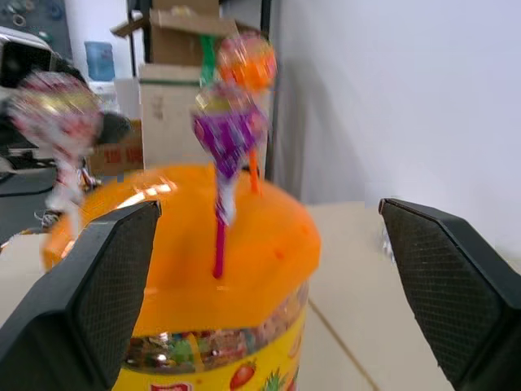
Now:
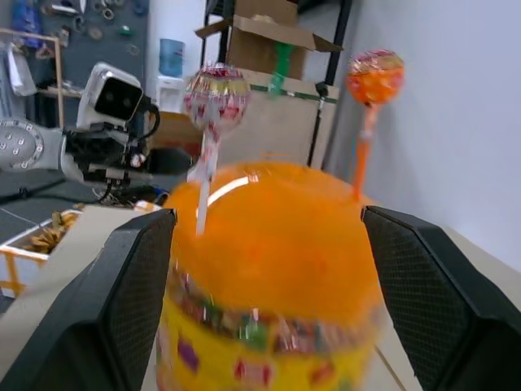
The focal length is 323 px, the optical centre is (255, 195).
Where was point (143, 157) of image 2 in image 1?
moved
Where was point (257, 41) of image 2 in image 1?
[180, 35]
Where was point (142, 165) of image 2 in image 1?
moved
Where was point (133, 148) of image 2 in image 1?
moved
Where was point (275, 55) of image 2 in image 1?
[201, 48]
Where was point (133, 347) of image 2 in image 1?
on the gripper
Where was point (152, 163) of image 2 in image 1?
moved
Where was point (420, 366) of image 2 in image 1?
on the gripper
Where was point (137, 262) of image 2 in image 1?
on the gripper
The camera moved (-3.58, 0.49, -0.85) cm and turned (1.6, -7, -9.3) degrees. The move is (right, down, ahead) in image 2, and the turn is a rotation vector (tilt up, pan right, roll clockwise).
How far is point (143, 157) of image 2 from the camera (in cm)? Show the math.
In image 1: it moved, so can't triangulate
Depth ≈ 35.6 cm
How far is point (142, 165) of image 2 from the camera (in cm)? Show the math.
In image 1: it moved, so can't triangulate
Depth ≈ 35.9 cm
